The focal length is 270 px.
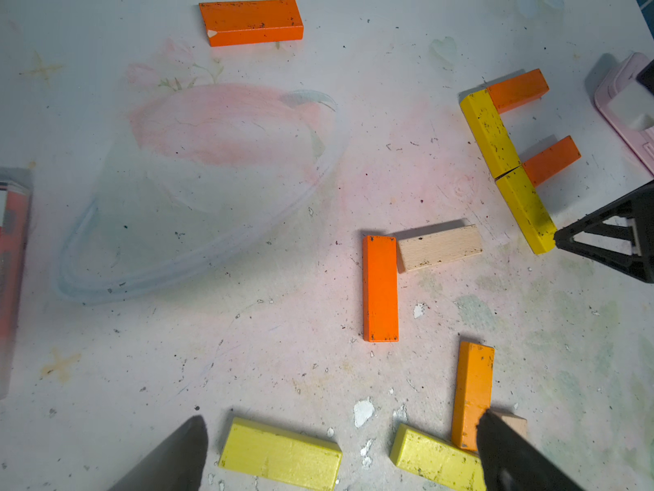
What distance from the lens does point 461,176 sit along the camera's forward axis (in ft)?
0.960

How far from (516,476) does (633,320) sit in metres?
0.394

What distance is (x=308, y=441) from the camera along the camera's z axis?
21.2 cm

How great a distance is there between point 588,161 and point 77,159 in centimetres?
53.4

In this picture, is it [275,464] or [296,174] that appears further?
[296,174]

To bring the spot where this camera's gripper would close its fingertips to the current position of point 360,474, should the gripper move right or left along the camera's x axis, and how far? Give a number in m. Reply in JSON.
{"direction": "right", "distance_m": 0.023}

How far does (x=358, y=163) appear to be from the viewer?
274mm

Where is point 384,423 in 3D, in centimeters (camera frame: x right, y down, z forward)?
(5.1, 14.6, 23.2)

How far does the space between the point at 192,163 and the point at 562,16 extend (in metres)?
0.503

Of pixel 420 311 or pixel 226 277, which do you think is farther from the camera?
pixel 420 311

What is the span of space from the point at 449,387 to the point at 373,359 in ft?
0.262

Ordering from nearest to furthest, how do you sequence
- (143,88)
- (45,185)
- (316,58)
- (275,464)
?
(275,464), (45,185), (143,88), (316,58)

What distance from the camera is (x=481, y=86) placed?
1.050 feet

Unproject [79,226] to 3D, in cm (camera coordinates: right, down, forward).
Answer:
(-18.9, -1.3, 22.4)

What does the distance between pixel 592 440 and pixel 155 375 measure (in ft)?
1.392

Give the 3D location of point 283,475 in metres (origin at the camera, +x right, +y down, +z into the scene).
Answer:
(-0.032, 0.162, 0.201)

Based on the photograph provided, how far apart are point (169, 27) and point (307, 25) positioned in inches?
4.97

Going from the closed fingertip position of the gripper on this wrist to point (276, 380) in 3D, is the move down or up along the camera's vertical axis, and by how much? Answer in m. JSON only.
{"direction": "down", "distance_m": 0.049}

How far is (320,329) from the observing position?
23.8 centimetres

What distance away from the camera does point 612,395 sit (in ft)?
0.911

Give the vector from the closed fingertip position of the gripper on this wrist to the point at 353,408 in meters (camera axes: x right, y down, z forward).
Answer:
(0.017, 0.076, 0.138)

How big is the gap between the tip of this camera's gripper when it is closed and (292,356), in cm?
14.6

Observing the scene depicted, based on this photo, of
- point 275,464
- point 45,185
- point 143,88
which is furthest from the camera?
point 143,88

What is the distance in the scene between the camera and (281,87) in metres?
0.274

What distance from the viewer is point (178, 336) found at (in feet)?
0.721

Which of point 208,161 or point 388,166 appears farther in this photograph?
point 388,166

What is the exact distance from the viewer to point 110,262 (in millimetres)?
222
